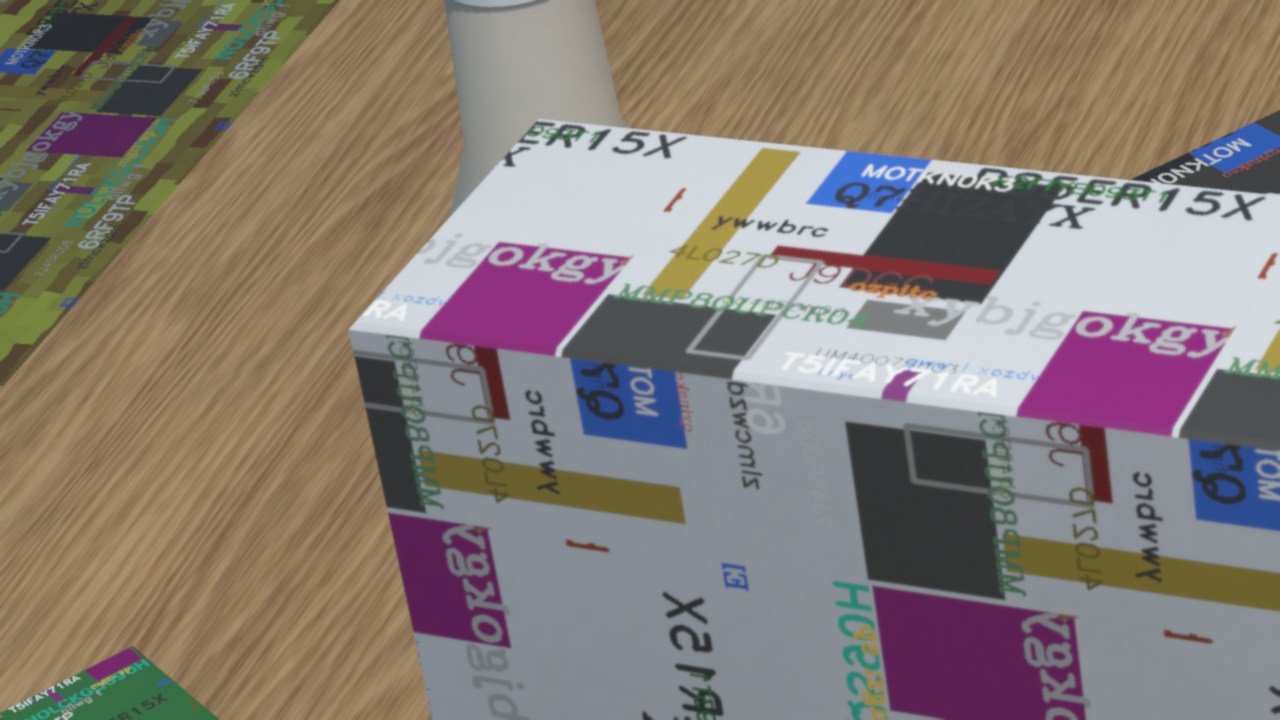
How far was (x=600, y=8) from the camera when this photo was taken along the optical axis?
1.300 m

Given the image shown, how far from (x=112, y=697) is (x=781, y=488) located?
0.476 meters

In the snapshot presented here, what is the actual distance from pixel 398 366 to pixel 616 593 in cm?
4.3

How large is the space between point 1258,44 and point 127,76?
1.876 metres

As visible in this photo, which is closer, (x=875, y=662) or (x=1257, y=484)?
(x=1257, y=484)

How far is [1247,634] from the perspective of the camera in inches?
21.27

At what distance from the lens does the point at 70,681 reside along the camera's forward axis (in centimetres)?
101.9

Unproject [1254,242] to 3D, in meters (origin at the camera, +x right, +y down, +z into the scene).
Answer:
(0.080, -0.015, 0.562)

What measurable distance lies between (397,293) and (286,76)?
2.352 feet

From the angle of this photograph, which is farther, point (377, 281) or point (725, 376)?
point (377, 281)

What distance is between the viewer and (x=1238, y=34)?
1.229 meters

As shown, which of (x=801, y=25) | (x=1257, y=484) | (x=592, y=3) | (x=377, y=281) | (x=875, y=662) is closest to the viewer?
(x=1257, y=484)

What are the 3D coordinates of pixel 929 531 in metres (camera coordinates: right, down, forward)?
(0.037, 0.022, 0.554)

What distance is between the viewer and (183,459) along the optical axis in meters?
1.119

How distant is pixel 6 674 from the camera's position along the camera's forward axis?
104.8 centimetres

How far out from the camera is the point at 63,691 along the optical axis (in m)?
1.016

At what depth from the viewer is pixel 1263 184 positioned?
1.048m

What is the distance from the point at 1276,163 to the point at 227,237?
31.4 centimetres

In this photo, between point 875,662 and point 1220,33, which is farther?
point 1220,33

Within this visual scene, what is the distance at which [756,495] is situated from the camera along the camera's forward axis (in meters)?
0.563

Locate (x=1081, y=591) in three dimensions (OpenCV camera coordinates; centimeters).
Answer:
(5.6, 2.9, 54.8)

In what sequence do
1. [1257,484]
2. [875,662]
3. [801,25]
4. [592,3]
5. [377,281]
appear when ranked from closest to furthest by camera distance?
[1257,484] → [875,662] → [592,3] → [377,281] → [801,25]

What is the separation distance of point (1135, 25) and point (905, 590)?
70.1cm
